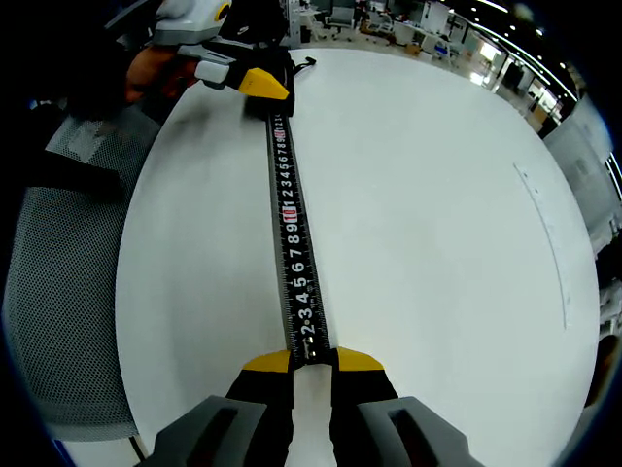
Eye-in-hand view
point x=327, y=159 or point x=331, y=297 farther away: point x=327, y=159
point x=173, y=227 distance to camera: 15.3 centimetres
point x=190, y=324 depth from viewpoint: 12.7 centimetres
depth at point x=362, y=264: 14.0 centimetres
straight-line distance point x=362, y=264 to point x=173, y=227: 16.3 centimetres
